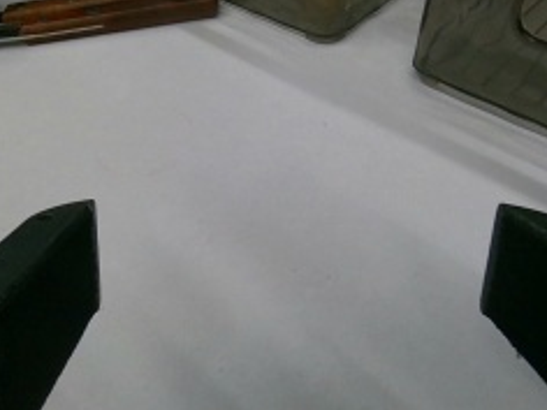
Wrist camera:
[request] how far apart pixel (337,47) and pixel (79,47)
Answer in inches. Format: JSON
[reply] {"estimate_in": 4.9}
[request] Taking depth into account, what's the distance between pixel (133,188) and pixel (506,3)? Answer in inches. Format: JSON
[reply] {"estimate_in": 5.5}
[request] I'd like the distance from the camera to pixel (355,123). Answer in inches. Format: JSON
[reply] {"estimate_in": 7.6}
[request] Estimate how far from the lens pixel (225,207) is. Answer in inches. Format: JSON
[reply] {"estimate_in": 6.7}
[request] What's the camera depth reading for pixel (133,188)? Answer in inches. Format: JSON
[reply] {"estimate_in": 7.0}
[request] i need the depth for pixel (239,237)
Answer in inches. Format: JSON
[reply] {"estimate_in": 6.4}
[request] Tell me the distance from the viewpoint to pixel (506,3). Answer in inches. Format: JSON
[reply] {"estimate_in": 6.5}
